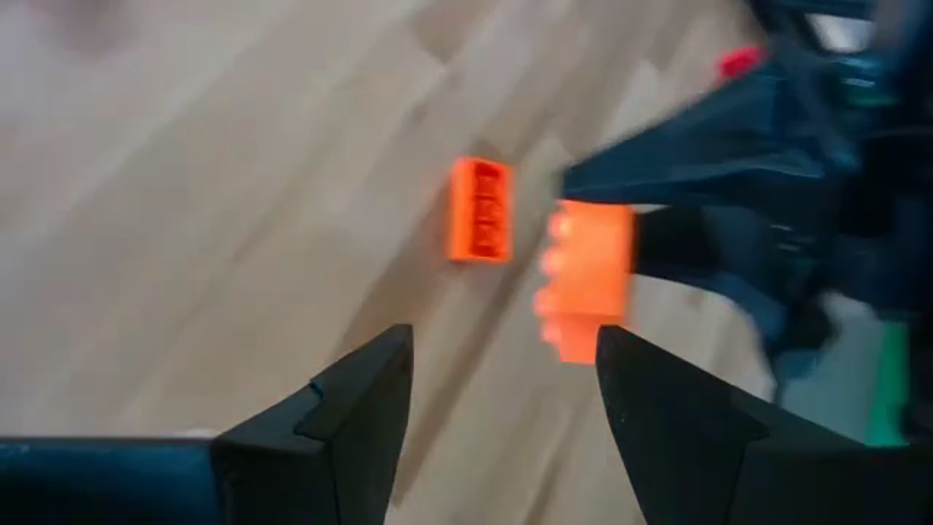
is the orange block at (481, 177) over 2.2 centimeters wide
Yes.
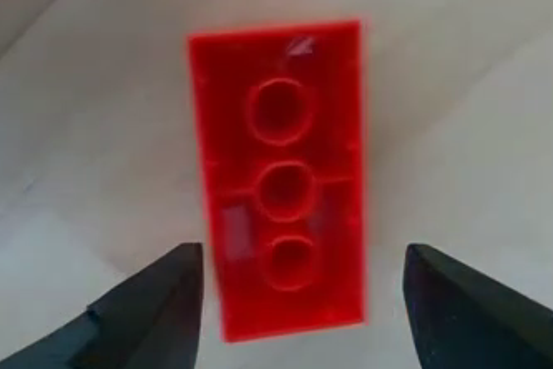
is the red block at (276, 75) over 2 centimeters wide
Yes.
